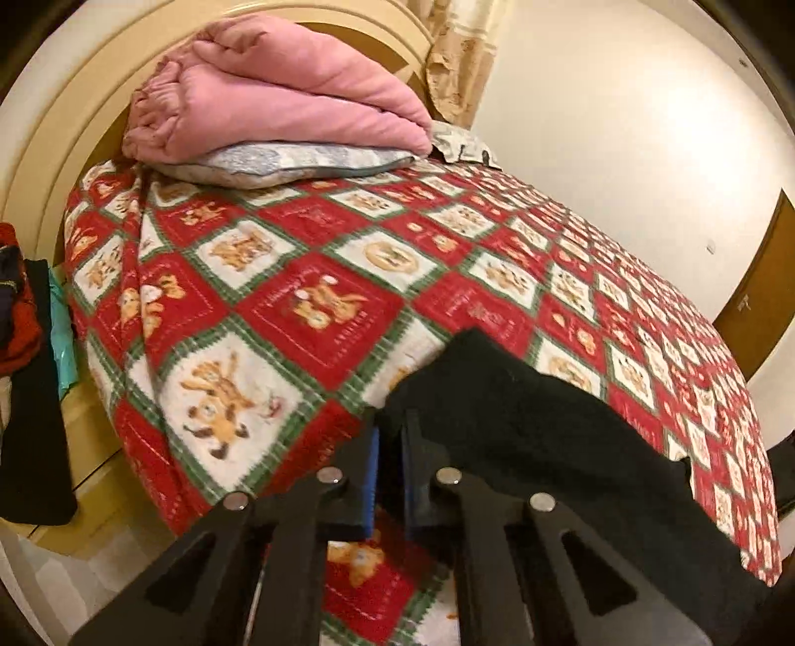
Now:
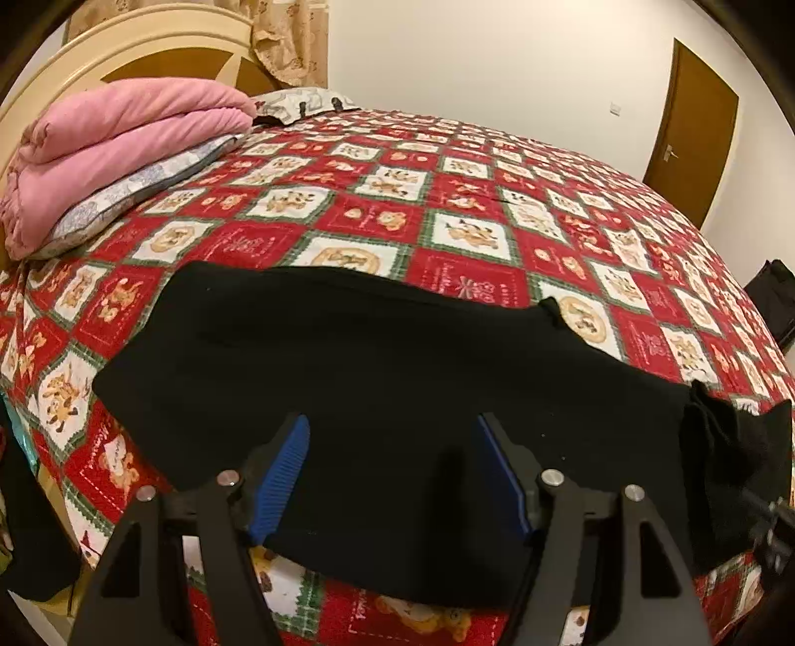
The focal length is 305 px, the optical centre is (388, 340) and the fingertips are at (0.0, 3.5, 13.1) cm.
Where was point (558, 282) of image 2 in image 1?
[675, 436]
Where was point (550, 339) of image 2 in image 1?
[682, 488]
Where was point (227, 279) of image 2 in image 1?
[527, 374]
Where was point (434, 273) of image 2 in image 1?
[622, 411]
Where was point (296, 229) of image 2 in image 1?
[526, 319]
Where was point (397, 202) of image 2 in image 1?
[583, 320]
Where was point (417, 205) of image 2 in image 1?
[596, 330]
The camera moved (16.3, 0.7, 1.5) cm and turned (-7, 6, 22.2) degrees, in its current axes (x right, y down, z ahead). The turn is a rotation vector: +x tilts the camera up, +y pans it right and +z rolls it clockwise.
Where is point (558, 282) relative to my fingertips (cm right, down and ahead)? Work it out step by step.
Match in image 1: (675, 436)
Lens distortion: too large to triangulate
Depth ≈ 24.1 cm
Right of the camera ≈ 15.3 cm
Down from the camera ≈ -5.2 cm
From the fingertips = (right, down, depth) − fingertips = (15.3, -5.2, 24.1) − (0.0, 3.5, 13.1) = (15.3, -8.7, 11.0) cm
Between the fingers? no
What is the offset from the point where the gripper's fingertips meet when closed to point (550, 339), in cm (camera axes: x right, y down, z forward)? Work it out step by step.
Match in image 1: (682, 488)
Lens distortion: too large to triangulate
Depth ≈ 16.0 cm
Right of the camera ≈ 9.4 cm
Down from the camera ≈ -0.1 cm
From the fingertips = (right, down, depth) − fingertips = (9.4, -0.1, 16.0) − (0.0, 3.5, 13.1) = (9.4, -3.6, 2.9) cm
Between the fingers? no
